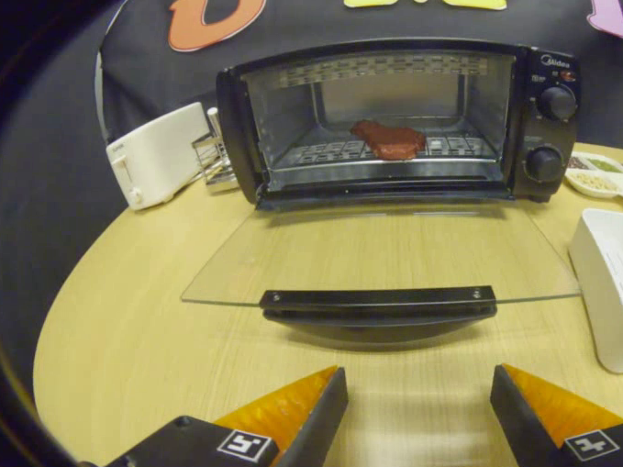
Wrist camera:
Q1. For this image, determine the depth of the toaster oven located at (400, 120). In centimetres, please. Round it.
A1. about 43 cm

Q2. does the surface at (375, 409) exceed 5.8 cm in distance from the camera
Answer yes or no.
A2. yes

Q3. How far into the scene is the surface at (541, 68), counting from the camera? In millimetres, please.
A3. about 157 mm

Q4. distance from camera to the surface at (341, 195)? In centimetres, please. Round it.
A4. about 30 cm

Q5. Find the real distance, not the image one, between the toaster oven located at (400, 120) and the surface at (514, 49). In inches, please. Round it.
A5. about 11 in

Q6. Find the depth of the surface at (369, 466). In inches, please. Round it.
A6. about 4 in

